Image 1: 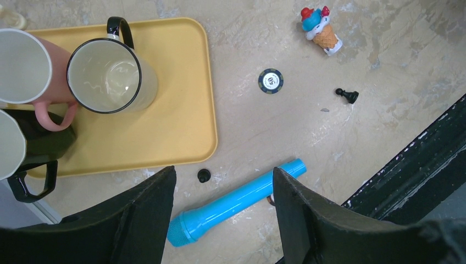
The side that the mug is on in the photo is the left.
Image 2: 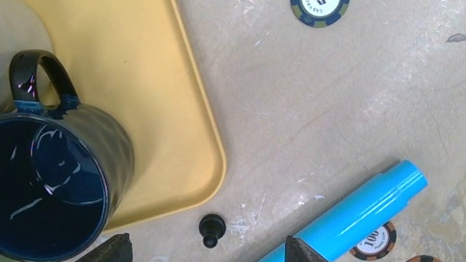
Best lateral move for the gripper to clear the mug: right.
